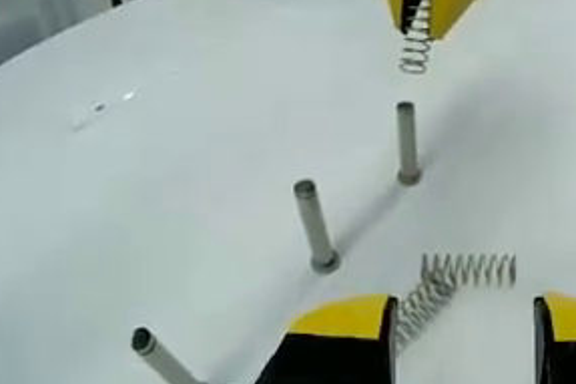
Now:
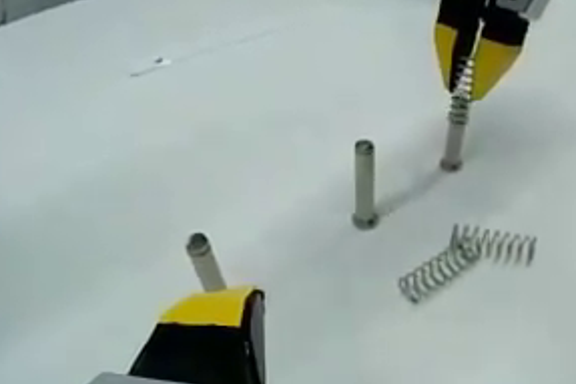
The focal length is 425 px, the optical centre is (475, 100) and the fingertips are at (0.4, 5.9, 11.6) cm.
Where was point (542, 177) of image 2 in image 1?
[512, 176]
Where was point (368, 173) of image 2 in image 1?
[316, 216]
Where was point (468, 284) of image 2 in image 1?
[447, 323]
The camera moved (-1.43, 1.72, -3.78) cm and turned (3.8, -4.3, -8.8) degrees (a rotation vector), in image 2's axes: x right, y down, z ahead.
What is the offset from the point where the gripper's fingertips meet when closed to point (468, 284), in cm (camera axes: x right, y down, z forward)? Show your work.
Match in image 1: (447, 323)
Lens distortion: too large to triangulate
Estimated depth ~ 22.5 cm
Right of the camera ~ -0.4 cm
Down from the camera ~ 10.4 cm
Offset = (right, down, depth) - fingertips = (-0.4, 10.4, 22.5) - (0.4, 5.9, 11.6) = (-0.8, 4.5, 10.9) cm
Between the fingers? no
